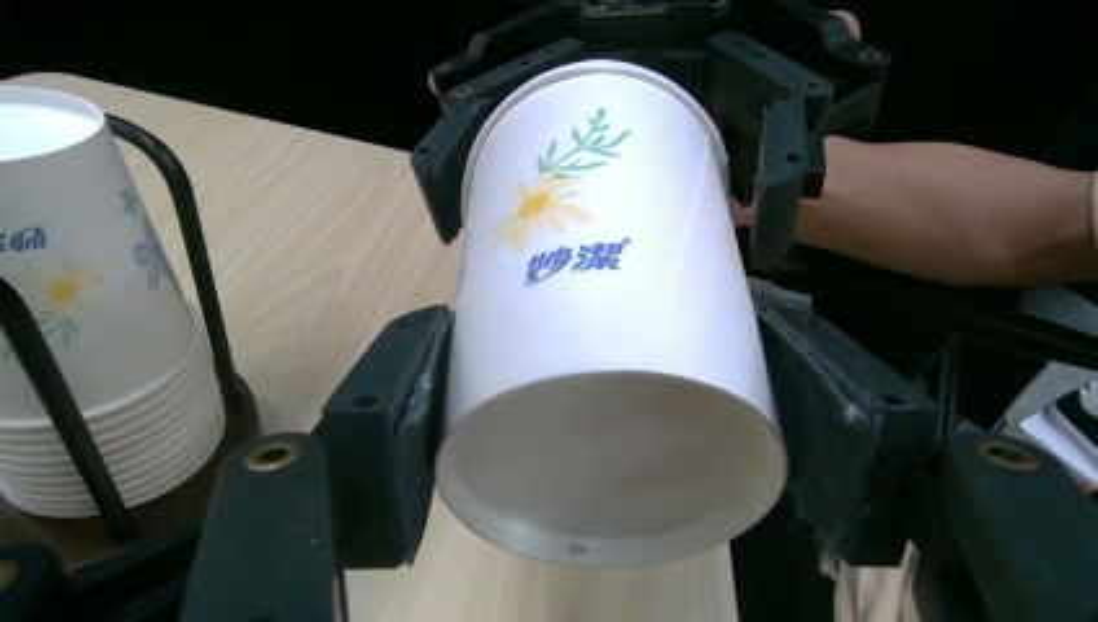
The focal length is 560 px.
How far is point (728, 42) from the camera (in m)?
0.17
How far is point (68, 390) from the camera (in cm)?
15.3
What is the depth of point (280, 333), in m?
0.30
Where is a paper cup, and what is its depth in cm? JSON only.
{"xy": [612, 462], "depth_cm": 8.0}
